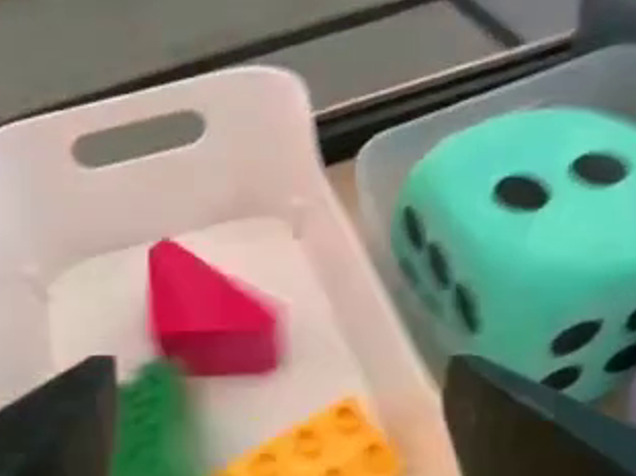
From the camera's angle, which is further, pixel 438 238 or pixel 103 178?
pixel 103 178

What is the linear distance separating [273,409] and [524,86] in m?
0.155

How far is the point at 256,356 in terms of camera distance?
25.0cm

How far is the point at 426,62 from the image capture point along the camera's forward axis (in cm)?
193.1

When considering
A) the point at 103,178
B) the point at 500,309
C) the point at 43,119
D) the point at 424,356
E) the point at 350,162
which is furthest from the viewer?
the point at 350,162

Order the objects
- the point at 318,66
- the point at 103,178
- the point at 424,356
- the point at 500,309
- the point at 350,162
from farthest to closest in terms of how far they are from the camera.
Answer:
1. the point at 318,66
2. the point at 350,162
3. the point at 103,178
4. the point at 424,356
5. the point at 500,309

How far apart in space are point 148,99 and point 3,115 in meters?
1.821

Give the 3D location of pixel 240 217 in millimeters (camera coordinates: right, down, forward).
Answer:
(-38, -10, 315)

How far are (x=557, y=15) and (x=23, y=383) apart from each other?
2.120 meters

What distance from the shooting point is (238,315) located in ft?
0.798

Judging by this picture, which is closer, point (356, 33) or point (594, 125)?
point (594, 125)

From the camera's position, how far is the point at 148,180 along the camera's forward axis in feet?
0.949

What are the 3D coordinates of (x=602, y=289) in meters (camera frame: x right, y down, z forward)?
(0.080, 0.015, 0.200)

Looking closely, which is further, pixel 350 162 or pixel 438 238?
pixel 350 162

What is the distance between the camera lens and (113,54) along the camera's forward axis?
2.034m

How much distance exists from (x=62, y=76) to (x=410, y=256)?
1.983 m

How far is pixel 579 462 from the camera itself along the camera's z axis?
0.251 feet

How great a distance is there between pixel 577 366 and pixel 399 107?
0.595 feet

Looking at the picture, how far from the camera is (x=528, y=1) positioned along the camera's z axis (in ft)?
6.979

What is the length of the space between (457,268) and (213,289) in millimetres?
92

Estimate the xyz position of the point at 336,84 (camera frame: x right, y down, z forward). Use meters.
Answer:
(0.044, -0.421, 1.874)

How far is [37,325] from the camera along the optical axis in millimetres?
268

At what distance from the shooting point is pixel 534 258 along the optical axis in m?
0.200
